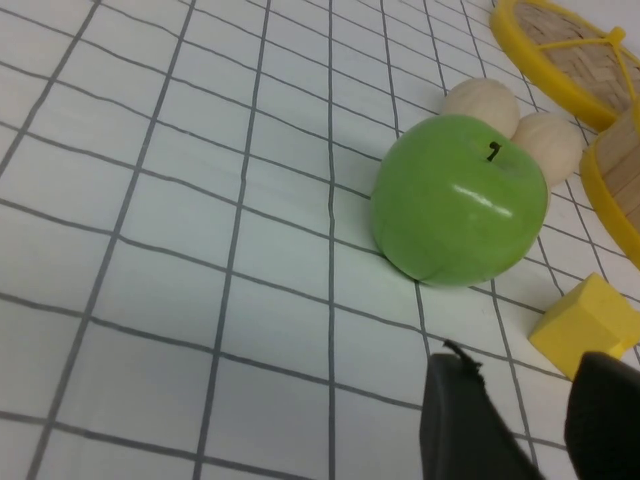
how far is point (1, 421) from point (275, 122) in real life
[1] 23.8 inches
[2] 4.7 inches
[3] 8.1 inches
[4] 13.9 inches
3
Work out how far point (341, 358) is from the camera's viewpoint.
[1] 3.2 inches
[2] 4.6 inches
[3] 9.5 inches
[4] 6.6 inches
3
i need the depth for point (275, 122)
[1] 12.8 inches
[2] 23.5 inches
1
If you measured straight from point (299, 409) to point (581, 127) with a ruler, what would you get?
[1] 27.4 inches
[2] 16.4 inches
[3] 45.9 inches
[4] 76.8 inches
2
Tell me how far into the scene point (31, 381) sits, measured from the camera.
[1] 7.0 inches
[2] 14.7 inches
1
I want to know how far point (345, 71) is from point (31, 381).
[1] 17.8 inches
[2] 11.3 inches
[3] 7.1 inches
2
